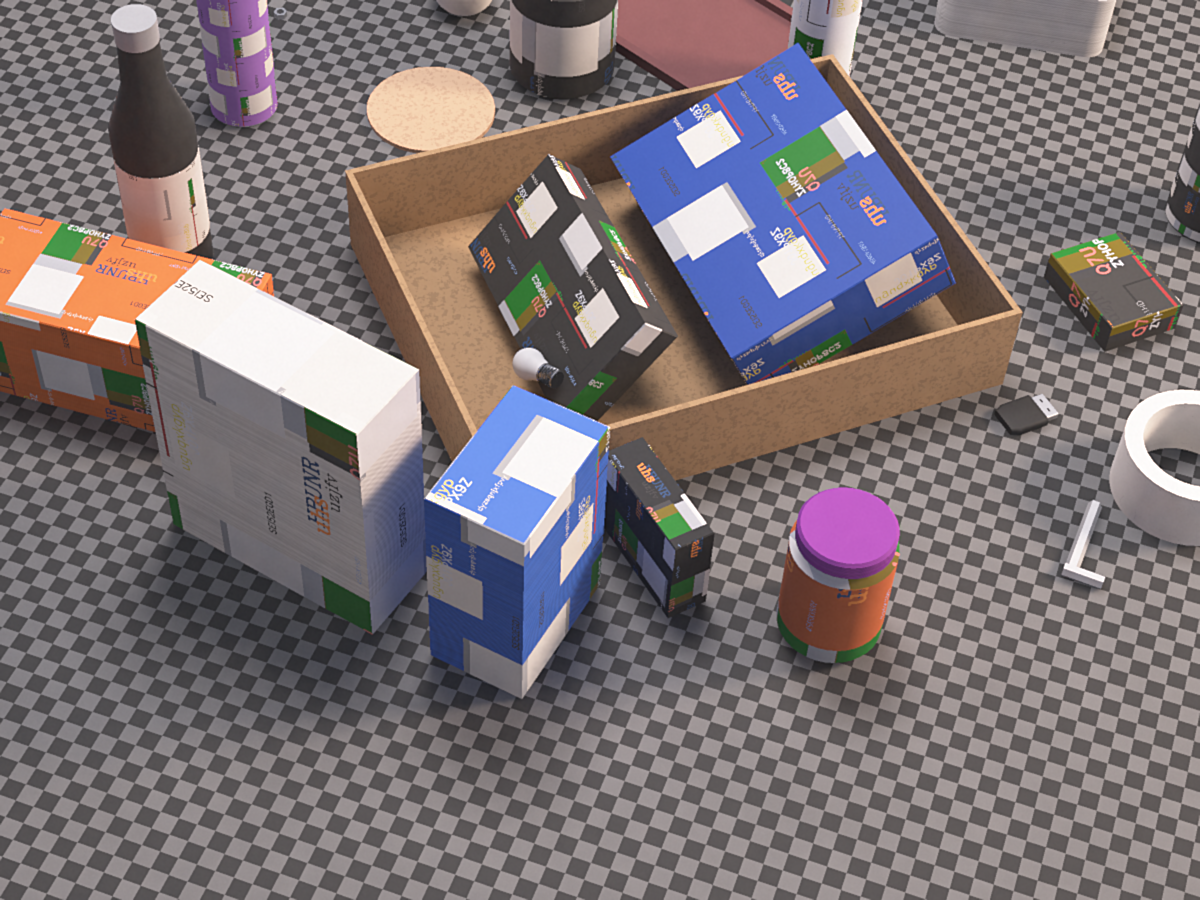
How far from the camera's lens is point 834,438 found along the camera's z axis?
147.5cm

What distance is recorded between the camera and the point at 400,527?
51.70 inches

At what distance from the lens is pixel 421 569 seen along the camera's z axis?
4.510ft

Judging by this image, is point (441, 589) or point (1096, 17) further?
point (1096, 17)

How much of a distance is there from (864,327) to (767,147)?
0.16 metres

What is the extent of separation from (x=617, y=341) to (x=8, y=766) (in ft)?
1.58

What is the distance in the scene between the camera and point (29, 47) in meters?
1.72

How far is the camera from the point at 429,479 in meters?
1.44

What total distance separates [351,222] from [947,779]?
609 millimetres

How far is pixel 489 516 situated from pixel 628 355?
24.9cm

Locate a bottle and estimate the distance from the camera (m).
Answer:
(155,144), 1.434 m

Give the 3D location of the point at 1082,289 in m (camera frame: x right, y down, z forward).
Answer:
(0.358, -0.119, 1.544)

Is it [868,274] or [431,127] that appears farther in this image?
[431,127]

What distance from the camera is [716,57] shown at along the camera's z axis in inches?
68.46

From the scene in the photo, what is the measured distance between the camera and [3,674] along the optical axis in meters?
1.32

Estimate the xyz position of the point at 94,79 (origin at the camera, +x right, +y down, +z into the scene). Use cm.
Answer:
(-41.2, -30.2, 169.5)

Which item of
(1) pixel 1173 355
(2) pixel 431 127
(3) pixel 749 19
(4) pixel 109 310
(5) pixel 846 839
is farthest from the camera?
(3) pixel 749 19

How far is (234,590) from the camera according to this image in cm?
136.9
